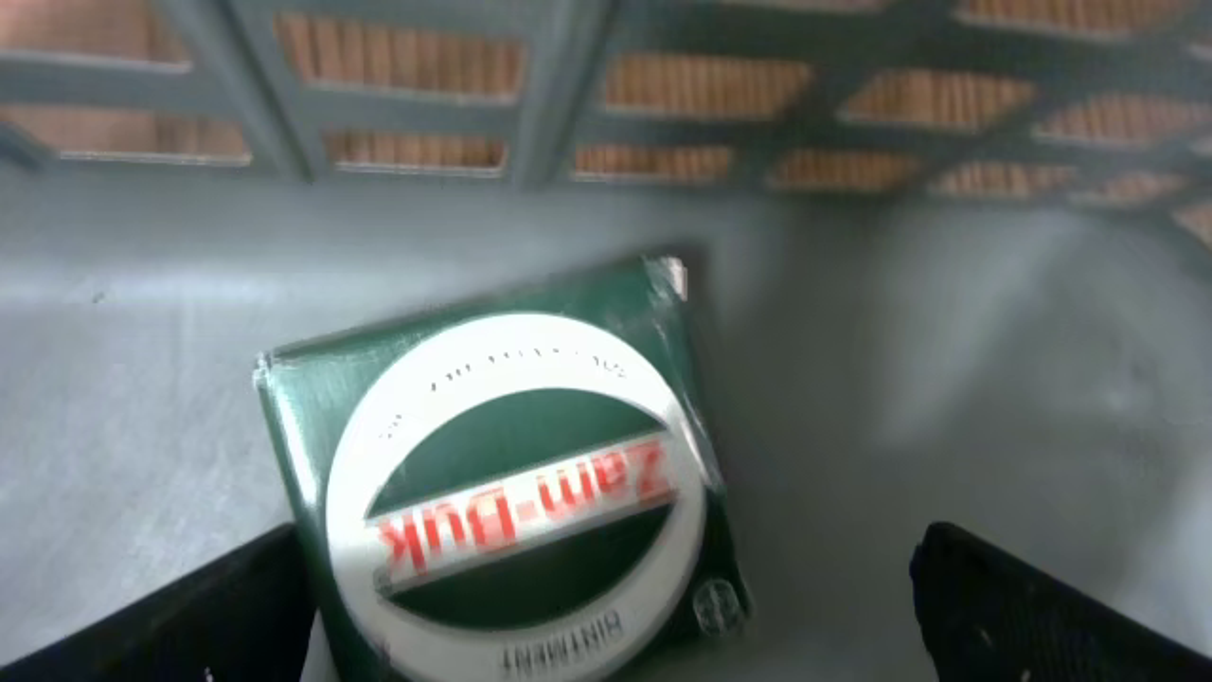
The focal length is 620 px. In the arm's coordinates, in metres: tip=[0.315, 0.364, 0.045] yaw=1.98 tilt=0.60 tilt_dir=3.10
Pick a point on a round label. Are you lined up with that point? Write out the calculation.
Round label: pixel (502, 357)
Spot straight below the gripper: (603, 560)
Error right in the picture ≈ -0.017 m
Error up in the picture ≈ 0.031 m
Picture right, in the arm's axes = (cos(yaw), sin(yaw)) = (cos(1.98), sin(1.98)) = (-0.398, 0.917)
Picture up, in the arm's axes = (-sin(yaw), cos(yaw)) = (-0.917, -0.398)
Move = error right * picture right + error up * picture up = -0.017 * (-0.398, 0.917) + 0.031 * (-0.917, -0.398) = (-0.022, -0.028) m
New position = tip + move = (0.315, 0.364) + (-0.022, -0.028) = (0.293, 0.336) m
Distance to move = sqrt((-0.022)^2 + (-0.028)^2) = 0.036 m
Lined up (within 0.02 m)? 0.036 >= 0.02, so no
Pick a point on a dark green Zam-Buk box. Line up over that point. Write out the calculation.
Dark green Zam-Buk box: pixel (495, 446)
Spot straight below the gripper: (603, 560)
Error right in the picture ≈ -0.018 m
Error up in the picture ≈ 0.017 m
Picture right, in the arm's axes = (cos(yaw), sin(yaw)) = (cos(1.98), sin(1.98)) = (-0.398, 0.917)
Picture up, in the arm's axes = (-sin(yaw), cos(yaw)) = (-0.917, -0.398)
Move = error right * picture right + error up * picture up = -0.018 * (-0.398, 0.917) + 0.017 * (-0.917, -0.398) = (-0.008, -0.023) m
New position = tip + move = (0.315, 0.364) + (-0.008, -0.023) = (0.307, 0.341) m
Distance to move = sqrt((-0.008)^2 + (-0.023)^2) = 0.024 m
Lined up already (within 0.02 m)? 0.024 >= 0.02, so no
